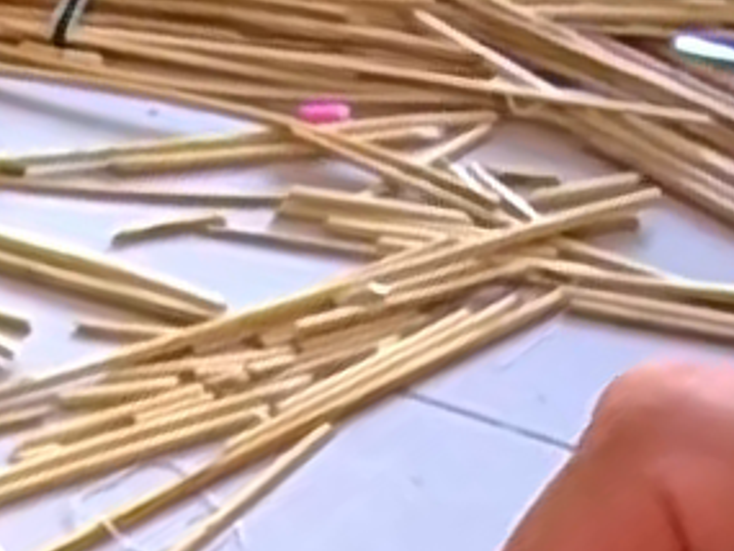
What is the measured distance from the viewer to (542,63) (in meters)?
1.11

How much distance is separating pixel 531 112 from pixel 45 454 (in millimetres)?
378

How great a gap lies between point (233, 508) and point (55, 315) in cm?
17.6

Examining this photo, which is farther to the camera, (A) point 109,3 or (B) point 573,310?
(A) point 109,3

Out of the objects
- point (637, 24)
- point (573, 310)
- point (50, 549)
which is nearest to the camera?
point (50, 549)

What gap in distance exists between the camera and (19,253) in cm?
103.7

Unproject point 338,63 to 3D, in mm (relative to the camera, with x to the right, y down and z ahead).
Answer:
(-18, -139, 1122)

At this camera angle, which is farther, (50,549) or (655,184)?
(655,184)

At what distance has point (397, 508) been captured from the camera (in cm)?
91.1

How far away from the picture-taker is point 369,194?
3.457 feet

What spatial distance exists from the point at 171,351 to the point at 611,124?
316 mm

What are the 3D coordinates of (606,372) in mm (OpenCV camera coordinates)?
(134, 54, 951)

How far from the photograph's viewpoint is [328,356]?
970 mm

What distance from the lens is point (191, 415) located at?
0.96 m

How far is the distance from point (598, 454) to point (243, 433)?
0.78 m

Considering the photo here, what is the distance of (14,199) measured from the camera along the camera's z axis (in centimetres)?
106.4

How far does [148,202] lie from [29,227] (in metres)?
0.07

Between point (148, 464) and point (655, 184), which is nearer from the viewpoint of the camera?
point (148, 464)

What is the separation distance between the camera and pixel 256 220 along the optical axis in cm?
104.5

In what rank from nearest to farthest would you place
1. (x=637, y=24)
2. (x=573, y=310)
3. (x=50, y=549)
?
(x=50, y=549) < (x=573, y=310) < (x=637, y=24)

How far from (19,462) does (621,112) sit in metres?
0.43

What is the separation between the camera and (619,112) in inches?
42.68

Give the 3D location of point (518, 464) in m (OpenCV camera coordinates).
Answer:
(0.081, 0.101, 0.914)
